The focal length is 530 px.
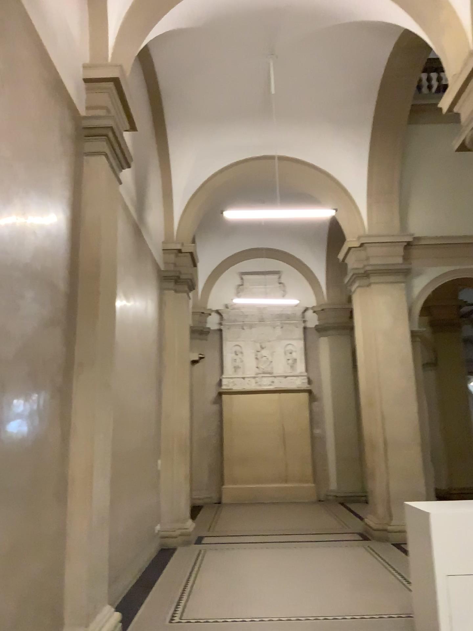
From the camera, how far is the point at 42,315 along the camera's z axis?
340 centimetres

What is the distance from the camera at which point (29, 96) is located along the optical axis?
331 cm

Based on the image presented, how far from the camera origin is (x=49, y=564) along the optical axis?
11.2ft

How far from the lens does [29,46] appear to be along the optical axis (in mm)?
3363

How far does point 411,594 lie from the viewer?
421 cm

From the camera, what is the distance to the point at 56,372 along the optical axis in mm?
3645

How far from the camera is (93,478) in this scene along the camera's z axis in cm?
396

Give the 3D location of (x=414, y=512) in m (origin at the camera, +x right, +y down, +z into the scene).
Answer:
(1.36, 1.53, 4.05)

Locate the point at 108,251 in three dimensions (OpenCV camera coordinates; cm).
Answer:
(-107, -52, 437)

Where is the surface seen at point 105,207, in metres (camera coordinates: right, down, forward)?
(-1.11, -0.90, 4.44)

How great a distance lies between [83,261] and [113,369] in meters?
0.92

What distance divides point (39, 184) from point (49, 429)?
1598 mm

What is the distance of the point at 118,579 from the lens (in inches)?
179

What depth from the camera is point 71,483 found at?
3787mm

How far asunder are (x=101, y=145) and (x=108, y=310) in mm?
1453
